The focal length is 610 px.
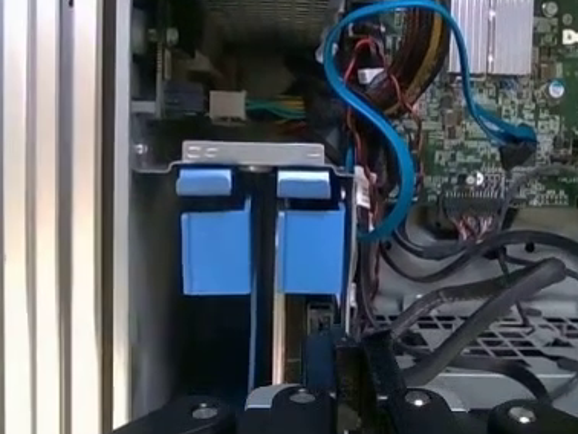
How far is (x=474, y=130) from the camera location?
32.3cm

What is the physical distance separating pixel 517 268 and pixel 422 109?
0.11 m

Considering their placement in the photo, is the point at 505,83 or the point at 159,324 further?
the point at 505,83

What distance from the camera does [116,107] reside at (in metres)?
0.17

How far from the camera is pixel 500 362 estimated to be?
0.862ft

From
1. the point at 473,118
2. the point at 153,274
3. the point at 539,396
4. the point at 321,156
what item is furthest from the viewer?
the point at 473,118

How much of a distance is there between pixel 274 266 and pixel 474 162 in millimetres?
166

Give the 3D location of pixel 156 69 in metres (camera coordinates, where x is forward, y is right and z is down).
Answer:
(0.198, -0.044, -0.049)

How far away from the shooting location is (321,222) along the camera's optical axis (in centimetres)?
19.0

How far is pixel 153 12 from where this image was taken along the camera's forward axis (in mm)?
192

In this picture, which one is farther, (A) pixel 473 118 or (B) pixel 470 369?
(A) pixel 473 118

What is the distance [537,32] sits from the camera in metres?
0.32

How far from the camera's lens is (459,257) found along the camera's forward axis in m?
0.33

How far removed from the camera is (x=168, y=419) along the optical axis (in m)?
0.10

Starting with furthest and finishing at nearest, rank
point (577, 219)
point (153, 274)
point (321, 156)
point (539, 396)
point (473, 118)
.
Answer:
point (577, 219) > point (473, 118) > point (539, 396) > point (153, 274) > point (321, 156)

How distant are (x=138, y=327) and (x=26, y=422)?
0.20 meters

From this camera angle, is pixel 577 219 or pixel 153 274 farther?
pixel 577 219

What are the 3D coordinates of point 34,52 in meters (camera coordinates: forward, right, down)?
(0.330, -0.141, -0.091)

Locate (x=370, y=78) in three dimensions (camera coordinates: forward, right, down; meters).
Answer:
(0.277, 0.038, -0.064)

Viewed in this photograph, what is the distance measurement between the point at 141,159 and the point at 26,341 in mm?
208

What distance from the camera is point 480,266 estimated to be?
1.106ft

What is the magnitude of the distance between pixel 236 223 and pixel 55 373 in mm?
214

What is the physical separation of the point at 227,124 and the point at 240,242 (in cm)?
7.4
